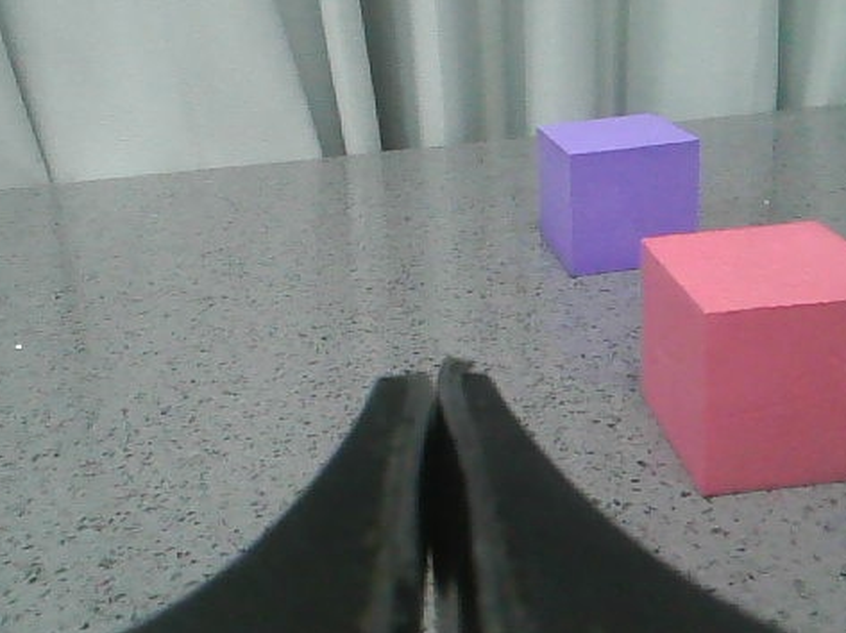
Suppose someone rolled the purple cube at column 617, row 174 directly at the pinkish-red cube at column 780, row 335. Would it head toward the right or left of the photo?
Right.

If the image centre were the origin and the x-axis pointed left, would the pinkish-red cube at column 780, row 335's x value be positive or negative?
Negative.

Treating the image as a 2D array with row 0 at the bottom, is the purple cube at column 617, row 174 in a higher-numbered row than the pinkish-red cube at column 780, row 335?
Yes.

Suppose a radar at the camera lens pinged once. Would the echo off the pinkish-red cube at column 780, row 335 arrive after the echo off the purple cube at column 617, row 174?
No.

